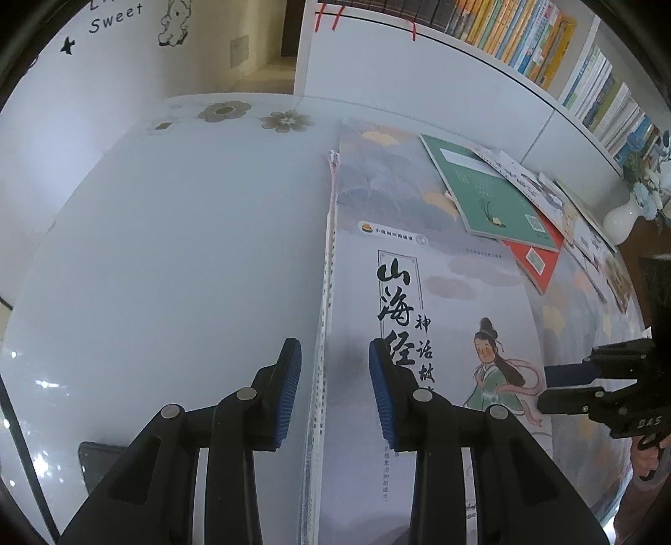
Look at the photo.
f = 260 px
**What depth would a depth sensor at the camera report for the red book at x=533, y=260? [centimeters] Just the number.**
22.6

**What depth would a depth sensor at the camera report for the surface at x=281, y=377? [centimeters] Just the number.**
8.8

**What depth would a depth sensor at the camera report for the bench at x=176, y=251? [centimeters] Just the number.**
18.1

